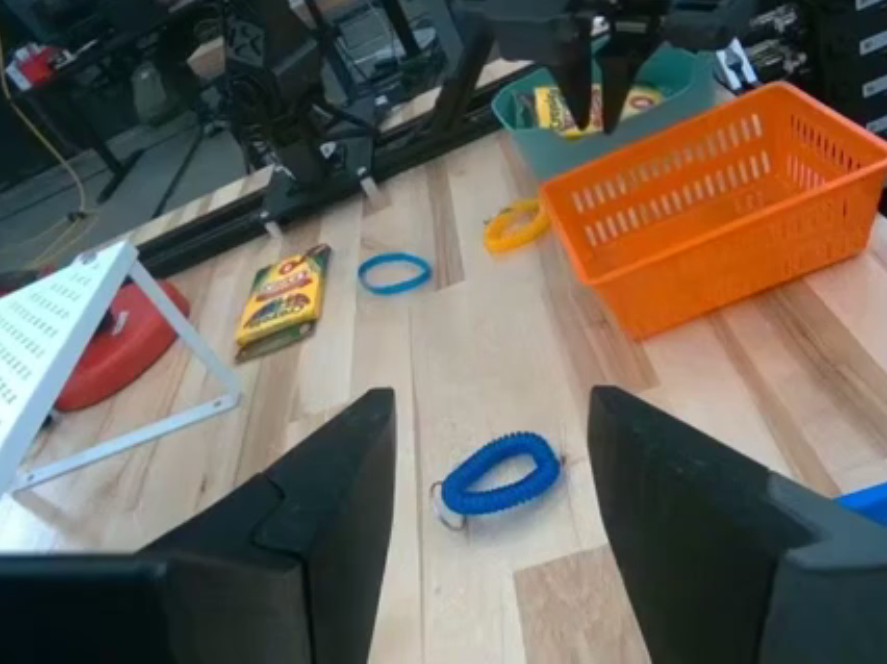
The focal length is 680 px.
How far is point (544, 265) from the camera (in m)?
0.45
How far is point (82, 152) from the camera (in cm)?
419.4
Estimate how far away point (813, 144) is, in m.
0.36
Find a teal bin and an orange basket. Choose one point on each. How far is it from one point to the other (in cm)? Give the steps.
Teal bin: at (675, 71), depth ≈ 50.7 cm
Orange basket: at (746, 173), depth ≈ 40.9 cm
Difference in the image plane ≈ 9.5 cm
Depth difference = 50.7 - 40.9 = 9.8 cm
Straight-line distance = √(difference in the image plane² + depth difference²) = √(9.5² + 9.8²) = 13.6 cm
